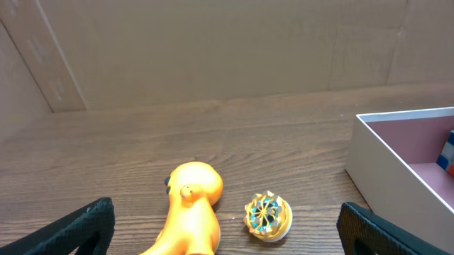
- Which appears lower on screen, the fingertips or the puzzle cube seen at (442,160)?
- The fingertips are lower in the picture.
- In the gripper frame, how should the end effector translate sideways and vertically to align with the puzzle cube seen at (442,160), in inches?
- The gripper should go 11.9 in right and 4.3 in down.
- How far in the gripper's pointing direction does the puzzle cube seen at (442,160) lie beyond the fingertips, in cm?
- Approx. 19.8 cm.
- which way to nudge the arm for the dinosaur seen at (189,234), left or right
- From what I can see, left.
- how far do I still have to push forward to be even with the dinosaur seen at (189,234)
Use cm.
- Looks like 7.0 cm.
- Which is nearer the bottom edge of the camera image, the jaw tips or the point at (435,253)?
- The point at (435,253) is closer to the bottom edge than the jaw tips.
